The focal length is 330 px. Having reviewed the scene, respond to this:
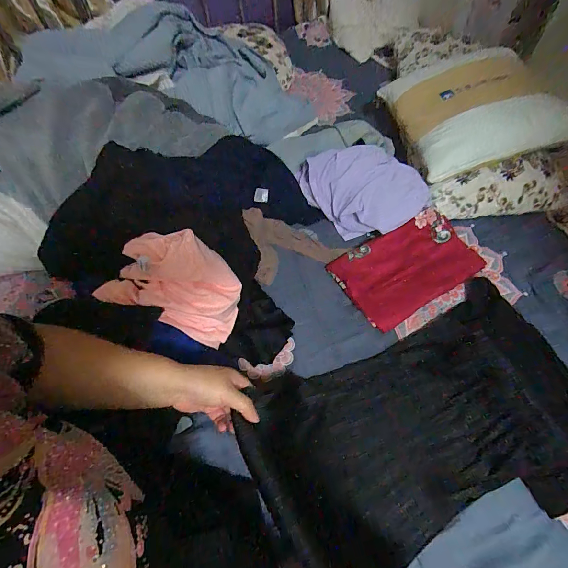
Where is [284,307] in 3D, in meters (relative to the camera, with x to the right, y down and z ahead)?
(0.001, 0.046, 0.675)

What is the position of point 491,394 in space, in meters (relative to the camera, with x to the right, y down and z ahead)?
(0.329, 0.174, 0.516)

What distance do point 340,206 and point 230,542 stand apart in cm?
61.2

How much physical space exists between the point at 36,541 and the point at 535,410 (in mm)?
612

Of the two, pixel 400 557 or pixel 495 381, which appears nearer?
pixel 400 557

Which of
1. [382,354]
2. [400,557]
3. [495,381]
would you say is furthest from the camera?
[382,354]

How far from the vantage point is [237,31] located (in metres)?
1.073

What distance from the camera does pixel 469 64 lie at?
74.9 centimetres

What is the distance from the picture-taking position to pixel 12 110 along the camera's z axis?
2.213 feet

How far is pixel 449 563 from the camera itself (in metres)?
0.472

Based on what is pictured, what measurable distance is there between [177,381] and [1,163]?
2.024 ft

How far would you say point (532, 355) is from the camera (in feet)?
1.665

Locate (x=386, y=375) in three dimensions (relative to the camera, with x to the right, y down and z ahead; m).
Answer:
(0.180, 0.158, 0.571)

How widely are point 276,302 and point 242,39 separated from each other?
0.934m

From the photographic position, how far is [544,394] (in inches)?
19.65

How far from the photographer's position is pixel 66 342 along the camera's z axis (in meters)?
0.409

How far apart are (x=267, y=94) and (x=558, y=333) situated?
97.6 cm

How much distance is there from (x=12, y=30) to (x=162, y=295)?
1079 mm

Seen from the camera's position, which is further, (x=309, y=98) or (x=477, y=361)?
(x=309, y=98)

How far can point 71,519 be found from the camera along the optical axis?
0.699ft

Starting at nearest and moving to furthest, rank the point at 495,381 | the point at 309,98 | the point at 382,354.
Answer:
the point at 495,381, the point at 382,354, the point at 309,98

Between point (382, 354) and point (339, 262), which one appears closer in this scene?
point (382, 354)

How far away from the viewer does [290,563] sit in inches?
15.83
